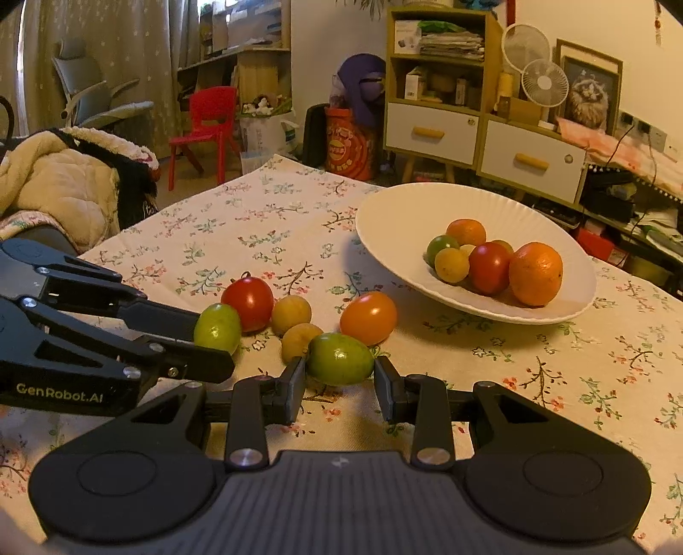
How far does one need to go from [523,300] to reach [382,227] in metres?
0.12

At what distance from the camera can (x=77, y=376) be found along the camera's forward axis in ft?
0.24

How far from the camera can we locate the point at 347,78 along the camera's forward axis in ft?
3.58

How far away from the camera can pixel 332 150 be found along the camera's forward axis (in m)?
1.34

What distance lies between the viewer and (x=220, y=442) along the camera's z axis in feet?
0.46

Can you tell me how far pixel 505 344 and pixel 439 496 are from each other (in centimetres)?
17.3

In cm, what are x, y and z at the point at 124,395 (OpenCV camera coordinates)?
(-7.6, 3.7, 9.0)

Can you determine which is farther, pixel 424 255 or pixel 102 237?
pixel 102 237

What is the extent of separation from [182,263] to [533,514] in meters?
0.30

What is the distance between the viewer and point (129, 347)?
107mm

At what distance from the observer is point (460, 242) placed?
25.3 centimetres

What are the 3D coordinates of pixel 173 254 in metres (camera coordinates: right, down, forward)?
(-0.165, -0.037, 0.285)

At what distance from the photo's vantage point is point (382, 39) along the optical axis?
109.4 cm

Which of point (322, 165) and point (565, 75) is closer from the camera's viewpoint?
point (565, 75)

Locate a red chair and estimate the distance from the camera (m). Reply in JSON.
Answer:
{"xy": [205, 124], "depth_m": 1.418}

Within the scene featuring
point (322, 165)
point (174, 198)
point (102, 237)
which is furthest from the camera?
point (322, 165)

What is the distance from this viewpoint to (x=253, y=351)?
0.19 meters

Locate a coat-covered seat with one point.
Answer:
[56, 188]

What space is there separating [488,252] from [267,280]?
0.17 m
